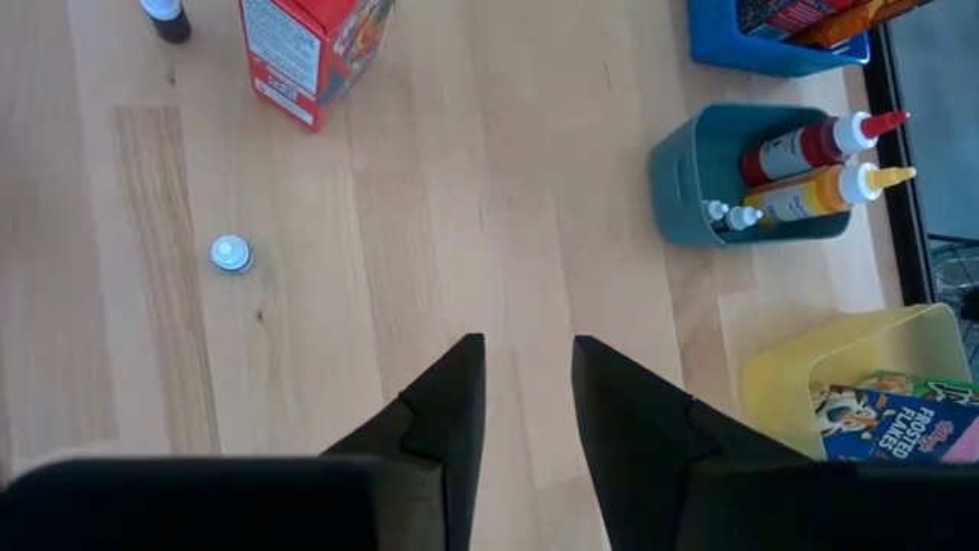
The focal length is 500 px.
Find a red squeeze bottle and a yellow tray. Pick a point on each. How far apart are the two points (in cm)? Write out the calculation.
Red squeeze bottle: at (817, 146), depth ≈ 36.7 cm
Yellow tray: at (903, 339), depth ≈ 45.1 cm
Gap across the image ≈ 20.5 cm
Depth gap = 45.1 - 36.7 = 8.4 cm
Straight-line distance = √(gap across the image² + depth gap²) = √(20.5² + 8.4²) = 22.2 cm
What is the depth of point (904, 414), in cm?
35.3
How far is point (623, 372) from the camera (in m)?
0.08
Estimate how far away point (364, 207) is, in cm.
32.0
